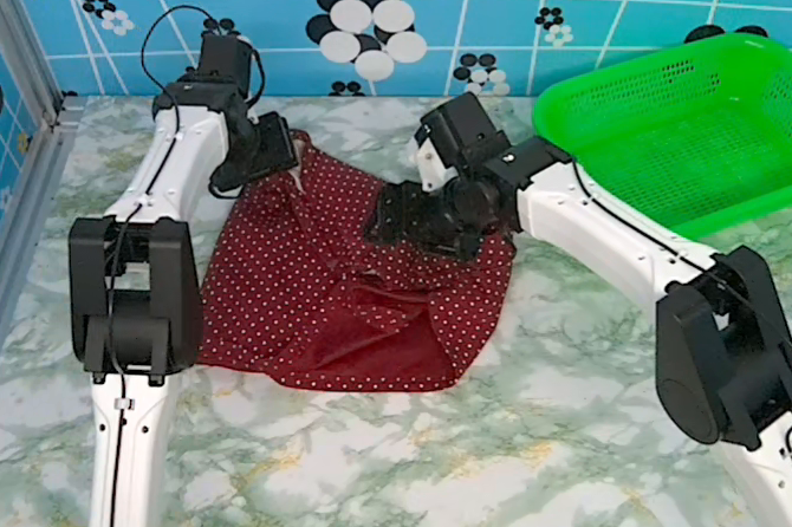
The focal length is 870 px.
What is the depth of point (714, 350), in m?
0.62
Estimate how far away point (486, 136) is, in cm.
84.4
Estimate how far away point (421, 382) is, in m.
0.96
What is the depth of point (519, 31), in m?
1.18
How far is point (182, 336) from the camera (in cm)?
68.8
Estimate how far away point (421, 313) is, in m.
0.99
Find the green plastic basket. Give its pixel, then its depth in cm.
(703, 134), 118.6 cm
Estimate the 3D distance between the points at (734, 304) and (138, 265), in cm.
48.0
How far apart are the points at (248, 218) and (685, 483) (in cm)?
57.5
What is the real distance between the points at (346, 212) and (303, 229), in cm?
5.9
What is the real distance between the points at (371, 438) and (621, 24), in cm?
63.0
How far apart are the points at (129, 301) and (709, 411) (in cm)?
45.5
